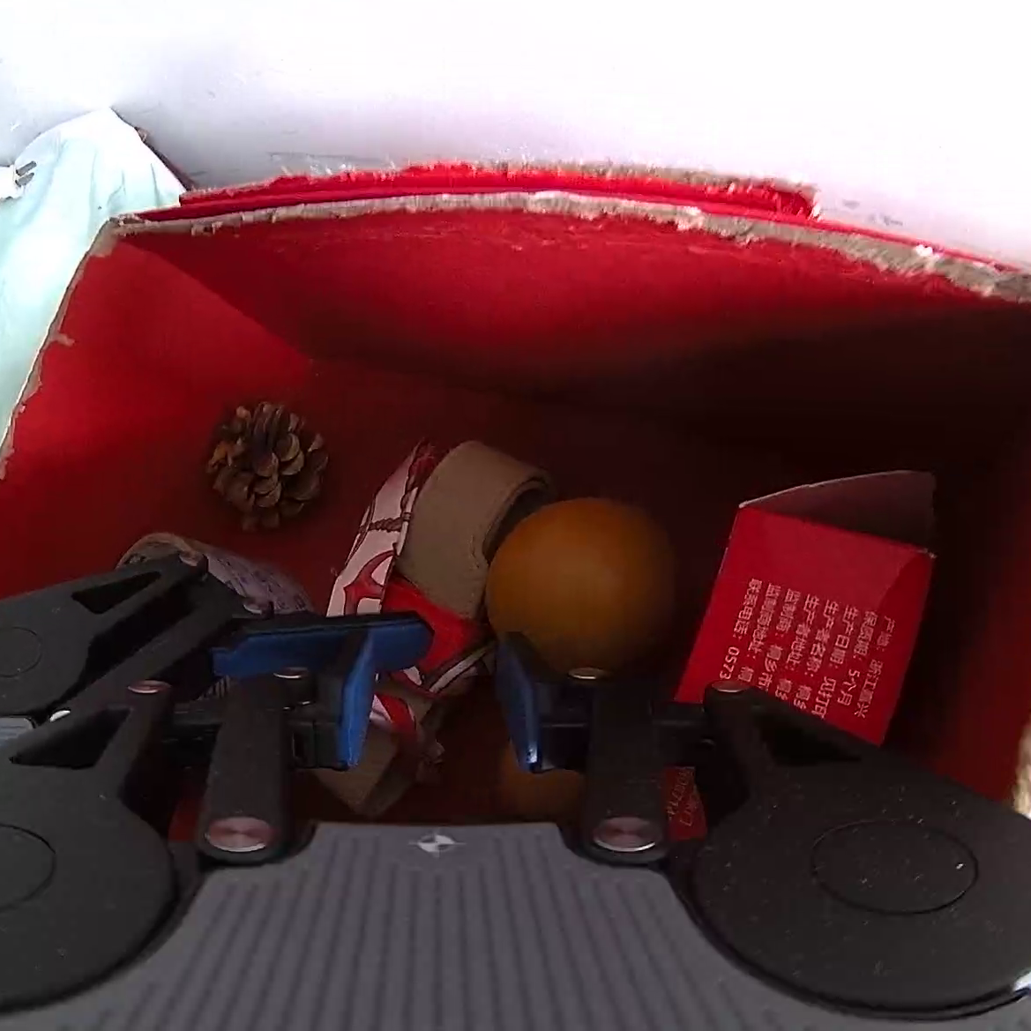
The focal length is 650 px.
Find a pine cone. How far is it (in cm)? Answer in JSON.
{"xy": [265, 466], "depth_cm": 28.4}
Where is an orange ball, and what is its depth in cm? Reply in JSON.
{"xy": [583, 586], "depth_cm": 17.1}
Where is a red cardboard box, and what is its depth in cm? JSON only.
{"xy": [614, 325], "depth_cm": 15.4}
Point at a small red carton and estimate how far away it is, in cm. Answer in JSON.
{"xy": [803, 616], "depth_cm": 11.3}
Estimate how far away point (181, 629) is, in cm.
15.9
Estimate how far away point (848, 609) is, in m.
0.109
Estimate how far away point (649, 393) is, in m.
0.192
